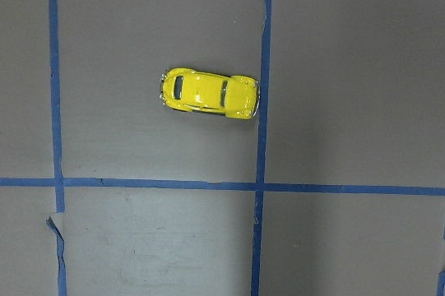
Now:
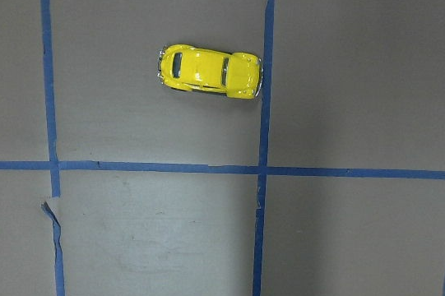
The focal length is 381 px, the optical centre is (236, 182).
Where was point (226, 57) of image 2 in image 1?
[225, 80]
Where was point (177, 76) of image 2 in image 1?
[178, 97]
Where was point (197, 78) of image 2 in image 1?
[197, 100]
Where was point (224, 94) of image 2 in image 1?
[223, 114]
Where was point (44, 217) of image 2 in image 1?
[49, 232]
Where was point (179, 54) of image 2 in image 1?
[181, 77]
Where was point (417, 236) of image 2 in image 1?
[409, 250]
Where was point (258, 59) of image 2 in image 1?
[256, 82]
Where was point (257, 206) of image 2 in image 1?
[254, 221]
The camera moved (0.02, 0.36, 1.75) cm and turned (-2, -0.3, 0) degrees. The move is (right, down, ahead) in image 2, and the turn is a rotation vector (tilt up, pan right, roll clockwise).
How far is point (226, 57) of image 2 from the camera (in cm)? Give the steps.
Match in image 1: (225, 80)
Lens distortion: small
Without the rotation = (225, 80) rotated by (2, 0.3, 0) degrees = (227, 66)
Shift in y = 66 - 57 = 9 px, too small to triangulate
Depth ≈ 39.9 cm
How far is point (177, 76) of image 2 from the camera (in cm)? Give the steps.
Match in image 1: (178, 97)
Lens distortion: small
Without the rotation = (178, 97) rotated by (2, 0.3, 0) degrees = (180, 83)
Shift in y = 83 - 76 = 7 px, too small to triangulate
Depth ≈ 40.2 cm
